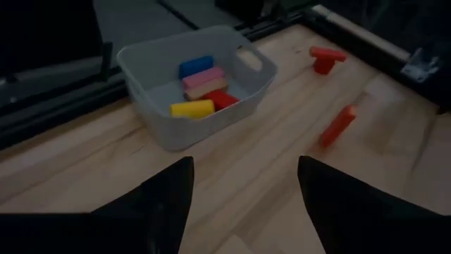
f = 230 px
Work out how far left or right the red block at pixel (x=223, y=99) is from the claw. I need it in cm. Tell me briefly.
Around 1.7 centimetres to the left.
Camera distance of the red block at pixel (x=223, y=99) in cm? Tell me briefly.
Close to 34.7 centimetres.
